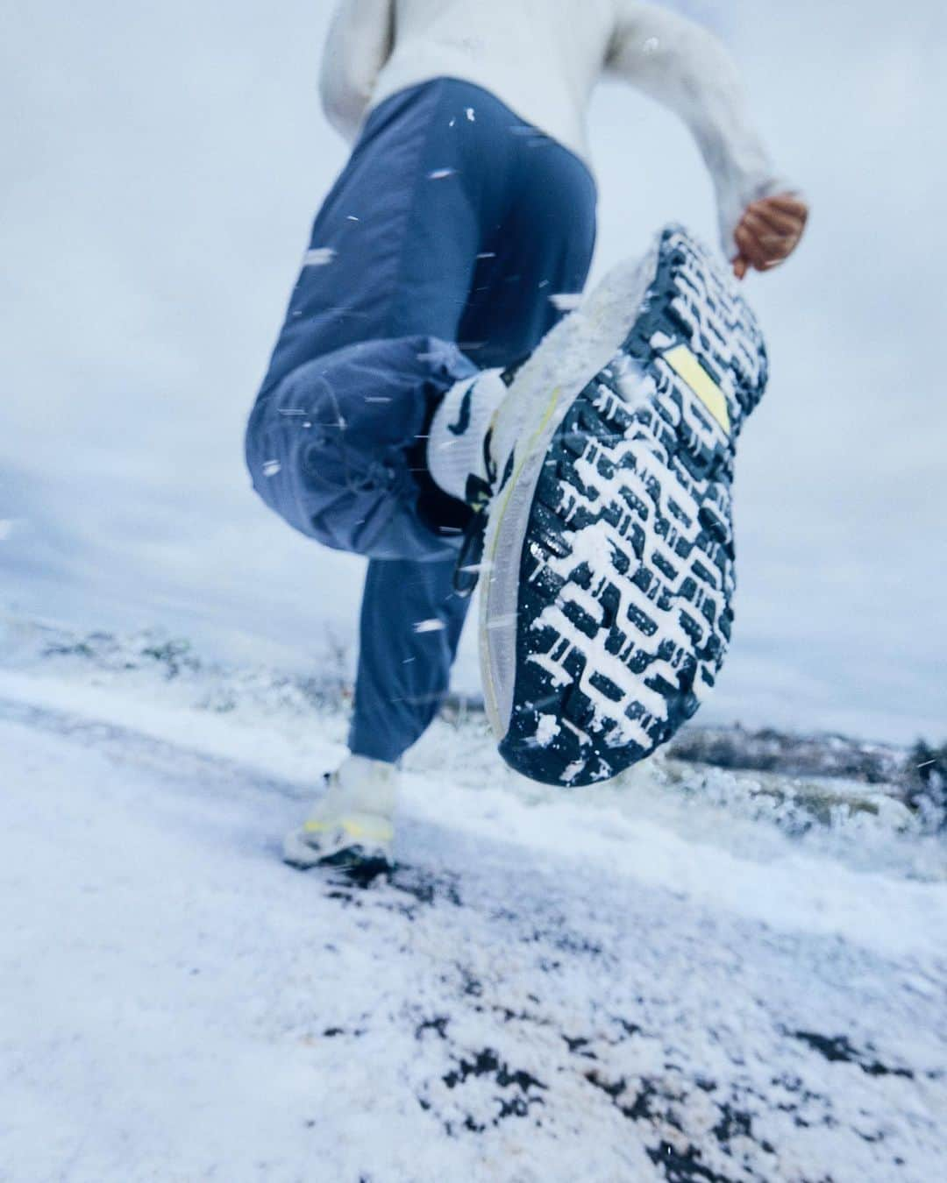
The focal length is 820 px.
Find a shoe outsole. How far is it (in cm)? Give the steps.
Pixel: (636, 534)
Endpoints: (570, 781), (707, 256)
Size in pixels = sqrt((707 - 570)^2 + (781 - 256)^2) = 543 px
Physical size ≈ 28.0 cm
Depth = focal length * physical size / size in pixels = 820 * 28.0 / 543 = 42.3 cm
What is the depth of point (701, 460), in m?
0.46
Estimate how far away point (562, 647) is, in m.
0.40
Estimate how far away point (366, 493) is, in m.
0.50
